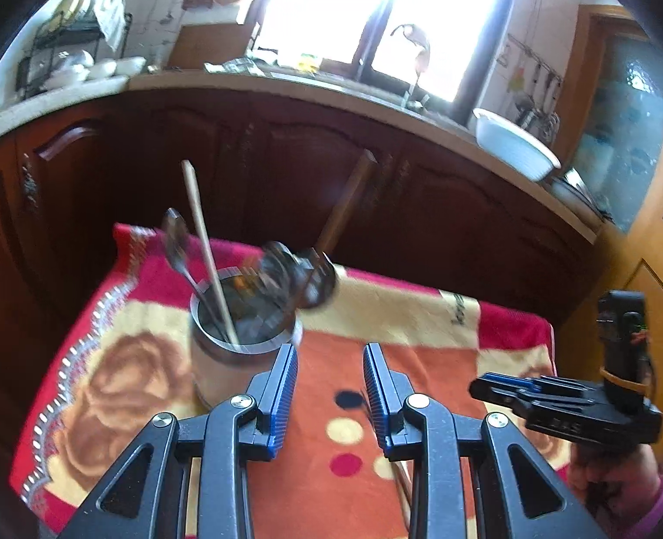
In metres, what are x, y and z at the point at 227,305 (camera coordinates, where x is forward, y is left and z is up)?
(0.209, 0.087, -0.029)

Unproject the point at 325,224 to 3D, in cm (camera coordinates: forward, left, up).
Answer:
(75.0, 1.6, 12.7)

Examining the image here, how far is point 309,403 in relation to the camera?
0.880 ft

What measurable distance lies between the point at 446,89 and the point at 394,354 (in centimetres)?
124.9

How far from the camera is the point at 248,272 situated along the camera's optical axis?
0.710 ft

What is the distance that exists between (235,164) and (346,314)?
1.721 ft

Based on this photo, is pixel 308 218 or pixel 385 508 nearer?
pixel 385 508

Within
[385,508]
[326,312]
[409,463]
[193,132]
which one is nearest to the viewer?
[385,508]

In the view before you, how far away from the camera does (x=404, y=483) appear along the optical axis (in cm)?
20.8

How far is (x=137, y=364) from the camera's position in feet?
0.760

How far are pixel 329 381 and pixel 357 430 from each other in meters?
0.069

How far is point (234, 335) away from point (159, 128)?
0.698 meters

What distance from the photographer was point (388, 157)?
0.628m

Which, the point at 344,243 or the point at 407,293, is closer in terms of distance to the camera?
the point at 407,293

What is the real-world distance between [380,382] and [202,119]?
2.399ft

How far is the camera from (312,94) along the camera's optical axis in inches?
20.78

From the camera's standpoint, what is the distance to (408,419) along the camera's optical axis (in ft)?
0.243

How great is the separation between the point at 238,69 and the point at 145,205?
1.645ft

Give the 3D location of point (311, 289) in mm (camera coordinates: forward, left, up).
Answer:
(188, 14, -14)

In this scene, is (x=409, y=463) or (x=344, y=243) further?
(x=344, y=243)

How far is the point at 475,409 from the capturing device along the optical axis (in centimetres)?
30.8

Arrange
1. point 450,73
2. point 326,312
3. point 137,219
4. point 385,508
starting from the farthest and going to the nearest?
point 450,73 → point 137,219 → point 326,312 → point 385,508

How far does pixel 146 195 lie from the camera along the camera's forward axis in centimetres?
67.0
